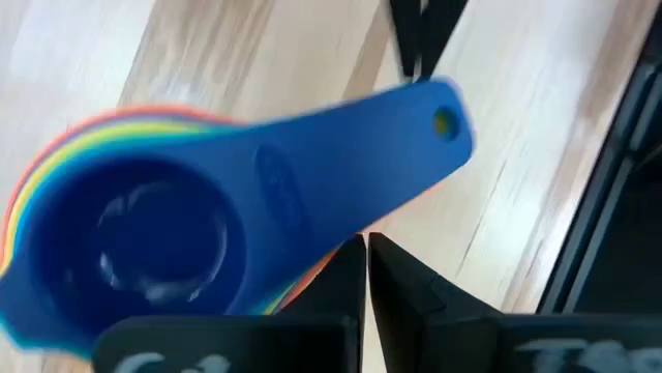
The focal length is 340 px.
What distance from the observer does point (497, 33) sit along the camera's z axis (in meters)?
0.176

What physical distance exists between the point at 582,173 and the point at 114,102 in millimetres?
249

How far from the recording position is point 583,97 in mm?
189

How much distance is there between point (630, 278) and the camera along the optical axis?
20.2 cm

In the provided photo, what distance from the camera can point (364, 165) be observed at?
114 millimetres

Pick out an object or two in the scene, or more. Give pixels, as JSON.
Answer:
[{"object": "measuring cups", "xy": [156, 222]}]

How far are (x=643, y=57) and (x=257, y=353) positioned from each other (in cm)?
25.0

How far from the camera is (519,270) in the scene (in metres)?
0.195

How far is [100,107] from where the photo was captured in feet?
0.494

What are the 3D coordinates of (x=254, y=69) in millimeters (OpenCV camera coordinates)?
(-38, -57, 159)

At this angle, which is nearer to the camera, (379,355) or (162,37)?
(162,37)

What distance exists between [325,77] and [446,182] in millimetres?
85

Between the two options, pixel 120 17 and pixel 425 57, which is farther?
pixel 120 17

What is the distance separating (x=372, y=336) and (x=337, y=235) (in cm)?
10.0

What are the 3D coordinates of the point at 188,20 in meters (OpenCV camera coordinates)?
(-0.067, -0.077, 0.152)

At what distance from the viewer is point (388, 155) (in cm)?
11.7

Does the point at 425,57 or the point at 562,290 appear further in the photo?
the point at 562,290

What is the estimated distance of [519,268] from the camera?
0.195m
